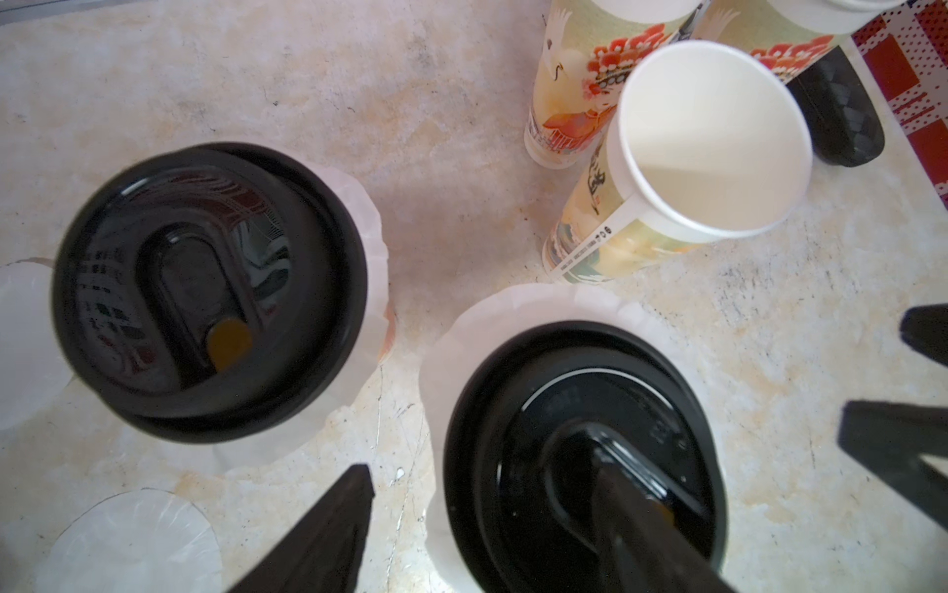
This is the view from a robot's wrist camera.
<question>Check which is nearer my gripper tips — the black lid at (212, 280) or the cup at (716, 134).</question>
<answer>The black lid</answer>
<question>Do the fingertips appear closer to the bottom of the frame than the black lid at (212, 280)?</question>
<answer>Yes</answer>
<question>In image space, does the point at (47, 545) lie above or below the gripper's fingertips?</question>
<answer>Below</answer>
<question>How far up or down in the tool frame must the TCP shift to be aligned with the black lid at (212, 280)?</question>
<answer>48 mm up</answer>
